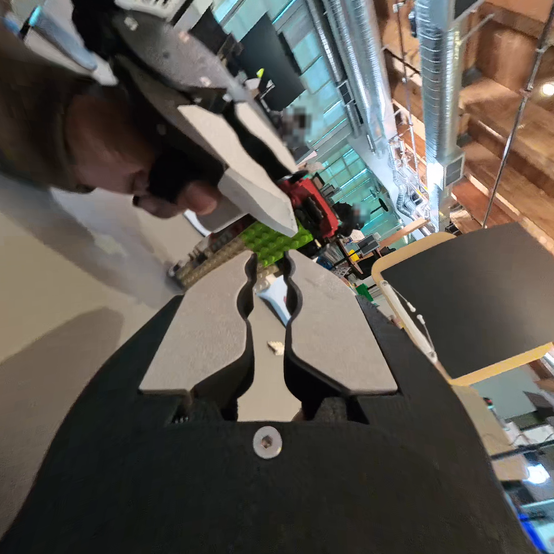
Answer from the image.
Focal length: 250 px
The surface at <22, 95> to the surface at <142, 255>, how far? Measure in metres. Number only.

0.132

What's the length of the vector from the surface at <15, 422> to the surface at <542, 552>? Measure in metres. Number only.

4.473

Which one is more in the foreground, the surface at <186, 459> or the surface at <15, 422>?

surface at <186, 459>

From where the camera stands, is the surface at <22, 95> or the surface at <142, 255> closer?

surface at <22, 95>

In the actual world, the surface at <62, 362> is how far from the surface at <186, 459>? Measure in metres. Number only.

0.148

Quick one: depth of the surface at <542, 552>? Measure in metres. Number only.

2.561

